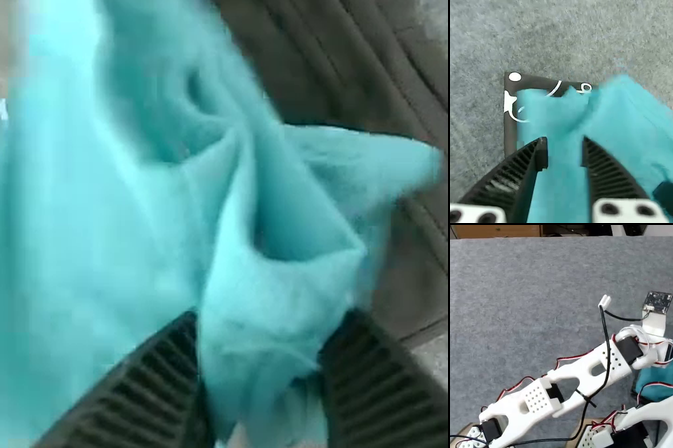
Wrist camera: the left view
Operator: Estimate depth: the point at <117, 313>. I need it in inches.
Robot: Close to 6 inches.
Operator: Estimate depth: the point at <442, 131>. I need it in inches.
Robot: Close to 7 inches.
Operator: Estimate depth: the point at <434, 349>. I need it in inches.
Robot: Close to 8 inches.
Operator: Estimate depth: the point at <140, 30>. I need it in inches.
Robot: Close to 6 inches.
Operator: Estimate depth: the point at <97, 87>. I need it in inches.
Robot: Close to 6 inches.
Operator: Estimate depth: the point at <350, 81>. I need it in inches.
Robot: Close to 7 inches.
